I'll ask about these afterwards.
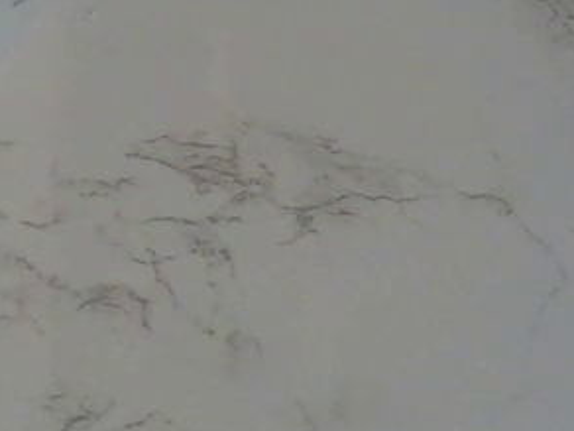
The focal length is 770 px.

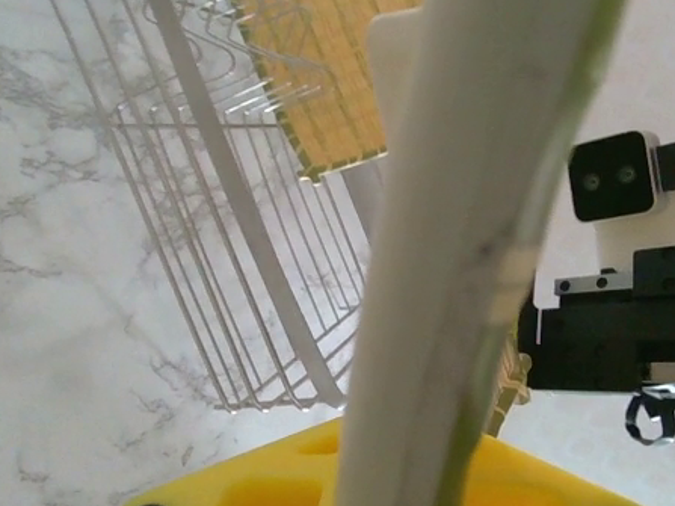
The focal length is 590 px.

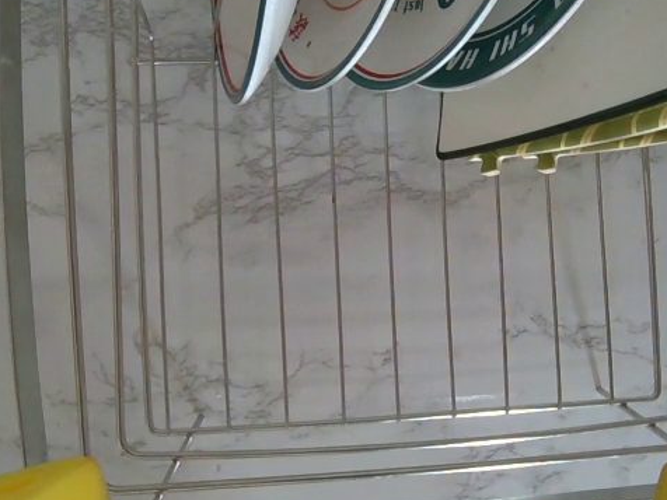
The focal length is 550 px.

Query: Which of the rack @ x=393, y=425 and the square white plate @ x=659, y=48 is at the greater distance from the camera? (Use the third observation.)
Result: Looks like the rack.
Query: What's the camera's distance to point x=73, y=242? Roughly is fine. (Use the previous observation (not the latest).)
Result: About 35 centimeters from the camera.
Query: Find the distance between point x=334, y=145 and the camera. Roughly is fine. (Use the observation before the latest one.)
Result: 57 centimeters or so.
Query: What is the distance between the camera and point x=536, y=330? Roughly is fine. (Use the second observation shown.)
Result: Roughly 29 centimeters from the viewpoint.
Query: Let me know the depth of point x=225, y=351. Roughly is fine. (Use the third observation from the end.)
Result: Roughly 26 centimeters.
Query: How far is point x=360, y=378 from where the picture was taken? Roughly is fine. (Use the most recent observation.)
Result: Somewhere near 31 centimeters.
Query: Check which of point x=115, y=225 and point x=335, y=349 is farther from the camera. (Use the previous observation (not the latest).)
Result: Point x=335, y=349 is the farther one.
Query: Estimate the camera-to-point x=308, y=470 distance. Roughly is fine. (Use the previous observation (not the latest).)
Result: 7 centimeters, roughly.
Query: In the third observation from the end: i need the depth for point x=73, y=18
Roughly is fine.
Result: About 26 centimeters from the camera.
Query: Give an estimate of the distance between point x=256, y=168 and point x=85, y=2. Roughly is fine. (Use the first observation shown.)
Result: Roughly 8 centimeters.
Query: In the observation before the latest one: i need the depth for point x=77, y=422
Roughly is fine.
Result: Roughly 32 centimeters from the viewpoint.
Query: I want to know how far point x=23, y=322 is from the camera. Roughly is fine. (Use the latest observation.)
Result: Roughly 31 centimeters.
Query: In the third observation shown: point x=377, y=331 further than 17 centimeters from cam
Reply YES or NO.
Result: YES
